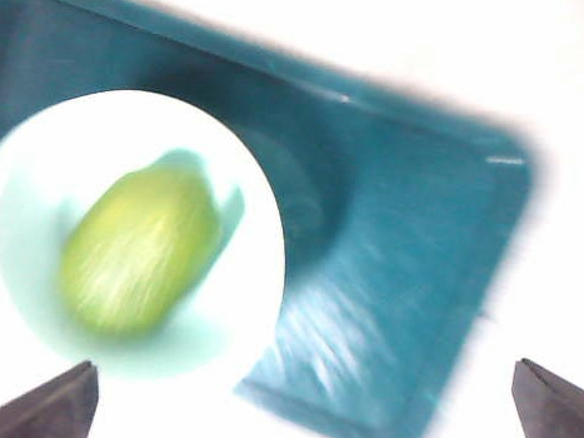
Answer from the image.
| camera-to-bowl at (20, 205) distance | 23 cm |
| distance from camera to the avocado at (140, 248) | 21 cm |
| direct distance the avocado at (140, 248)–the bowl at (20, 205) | 5 cm |
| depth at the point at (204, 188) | 23 cm |
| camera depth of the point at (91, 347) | 23 cm |
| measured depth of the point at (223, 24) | 25 cm |
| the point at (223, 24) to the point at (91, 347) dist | 15 cm |
